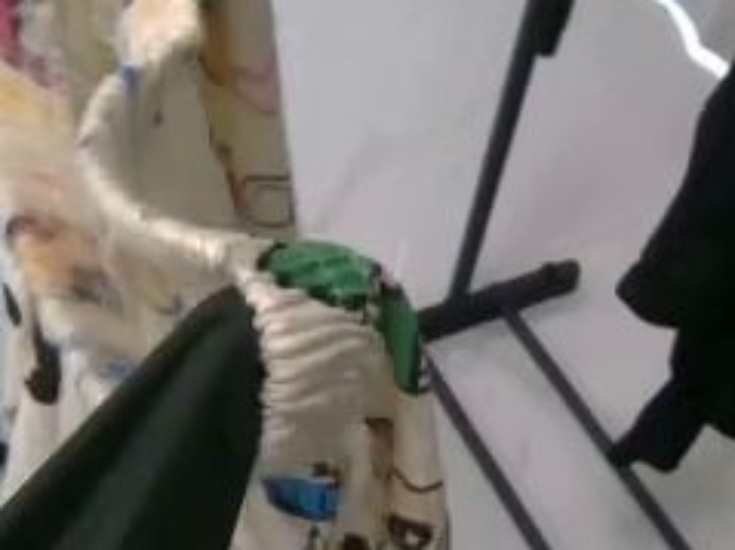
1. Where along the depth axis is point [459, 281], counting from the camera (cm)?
The z-distance from the camera to point [459, 281] is 125.4 cm.
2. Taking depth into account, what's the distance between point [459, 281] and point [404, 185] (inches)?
distance from point [459, 281] to point [404, 185] is roughly 10.7 in
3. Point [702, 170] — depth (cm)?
The camera is separated from point [702, 170] by 67.2 cm.
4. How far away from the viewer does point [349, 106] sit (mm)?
From the viewpoint of this photo, point [349, 106] is 1568 mm away.
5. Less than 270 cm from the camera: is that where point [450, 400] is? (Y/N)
Y.
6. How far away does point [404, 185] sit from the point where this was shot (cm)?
The estimated depth of point [404, 185] from the camera is 148.1 cm.
